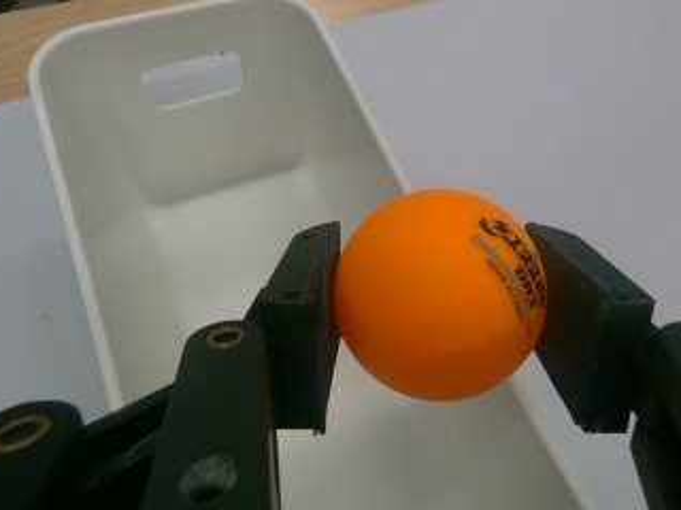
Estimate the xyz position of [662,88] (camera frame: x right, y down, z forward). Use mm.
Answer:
(224, -116, 298)

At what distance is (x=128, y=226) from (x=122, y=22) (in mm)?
83

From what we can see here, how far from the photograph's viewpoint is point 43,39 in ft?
1.032

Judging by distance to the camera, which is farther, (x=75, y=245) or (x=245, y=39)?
(x=245, y=39)

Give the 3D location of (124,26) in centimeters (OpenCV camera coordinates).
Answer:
(-7.7, -8.2, 17.4)

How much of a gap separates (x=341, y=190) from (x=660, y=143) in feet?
0.707

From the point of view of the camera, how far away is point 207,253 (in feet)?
0.783

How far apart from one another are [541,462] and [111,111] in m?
0.200

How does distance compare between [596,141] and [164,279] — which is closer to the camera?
[164,279]

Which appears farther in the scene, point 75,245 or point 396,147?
point 396,147

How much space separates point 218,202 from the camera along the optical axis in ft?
0.821

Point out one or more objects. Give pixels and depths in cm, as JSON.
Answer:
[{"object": "white oblong bin", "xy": [198, 192], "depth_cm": 24.7}]

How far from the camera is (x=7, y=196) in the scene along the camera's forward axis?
261 millimetres

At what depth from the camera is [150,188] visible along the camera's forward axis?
234 millimetres

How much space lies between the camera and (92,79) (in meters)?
0.182

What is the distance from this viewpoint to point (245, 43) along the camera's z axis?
19.4 centimetres

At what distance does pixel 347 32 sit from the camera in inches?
12.53

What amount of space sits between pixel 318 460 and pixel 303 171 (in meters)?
0.146
